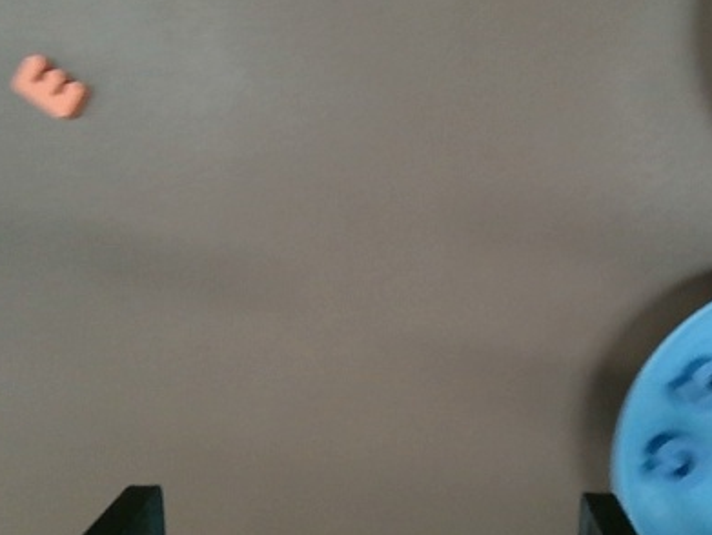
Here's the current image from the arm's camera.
Along the camera's viewing axis, the surface at <95, 428> is 413 millimetres out.
Along the camera's viewing axis, the surface at <399, 424> is 397 millimetres out.
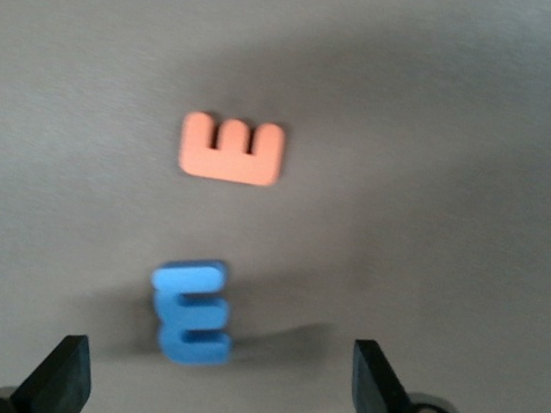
Along the camera's viewing axis, the surface at <460, 242> is 158 millimetres out.
Along the camera's viewing axis, the surface at <376, 399> is 124 millimetres out.
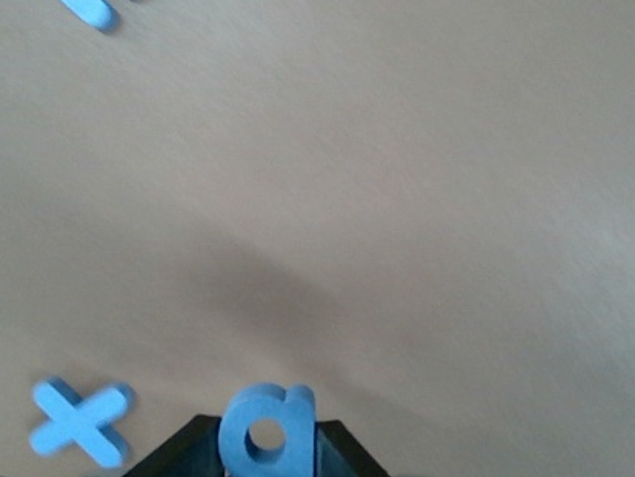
Along the camera's viewing axis, the surface at <503, 431> is 204 millimetres out.
Along the camera's viewing axis, the surface at <520, 216> is 192 millimetres out.
